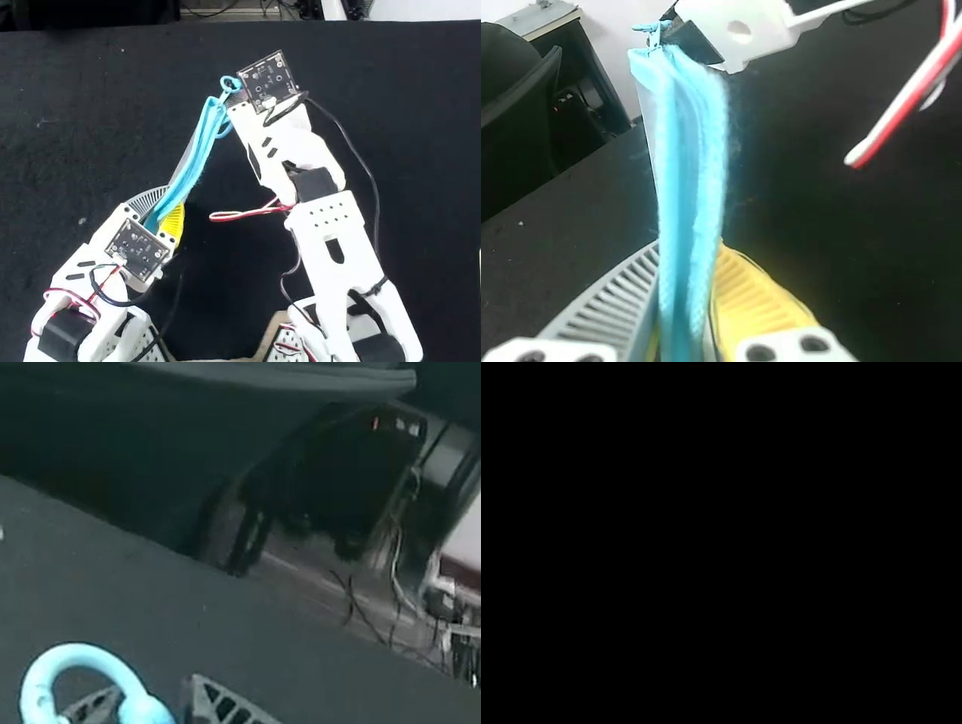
* **3D dist the point at x=362, y=702 to the point at x=40, y=639 (m):** 0.181
* **the point at x=12, y=597 camera range (m):** 0.373
* **camera-to-point at x=194, y=624 distance (m):** 0.389
* **farthest of the point at x=362, y=702 and the point at x=209, y=707:** point at x=362, y=702
* **the point at x=250, y=693 vs the point at x=217, y=701 farther:** point at x=250, y=693
* **the point at x=40, y=639 observed depth (m):** 0.355
